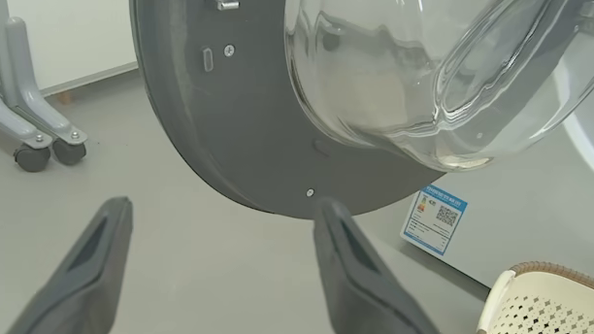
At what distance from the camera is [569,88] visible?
404mm

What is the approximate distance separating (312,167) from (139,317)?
39.6cm

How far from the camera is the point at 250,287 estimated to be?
28.38 inches

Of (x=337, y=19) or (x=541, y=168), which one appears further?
(x=541, y=168)

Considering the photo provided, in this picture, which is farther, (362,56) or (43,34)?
(43,34)

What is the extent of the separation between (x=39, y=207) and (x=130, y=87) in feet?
1.568

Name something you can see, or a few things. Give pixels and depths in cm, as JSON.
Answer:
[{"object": "cream basket", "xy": [581, 332], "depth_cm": 64.4}, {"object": "grey wheeled stand", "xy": [9, 86], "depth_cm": 87.9}]

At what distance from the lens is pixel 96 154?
93.9cm

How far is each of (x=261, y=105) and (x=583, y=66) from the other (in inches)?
10.20

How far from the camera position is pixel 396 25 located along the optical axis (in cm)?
29.2

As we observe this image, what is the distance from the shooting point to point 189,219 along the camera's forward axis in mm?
818

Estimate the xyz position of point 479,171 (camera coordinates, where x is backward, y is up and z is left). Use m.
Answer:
(-0.680, -0.005, -0.241)

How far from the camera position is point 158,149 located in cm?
97.1

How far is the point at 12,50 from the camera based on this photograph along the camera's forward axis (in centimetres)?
83.7

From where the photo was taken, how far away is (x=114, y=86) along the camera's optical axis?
117.9 centimetres

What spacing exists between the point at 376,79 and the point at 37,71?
2.864 ft

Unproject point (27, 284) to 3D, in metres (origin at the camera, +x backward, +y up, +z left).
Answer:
(-0.660, -0.178, 0.397)

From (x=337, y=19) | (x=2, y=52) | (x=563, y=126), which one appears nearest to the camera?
(x=337, y=19)
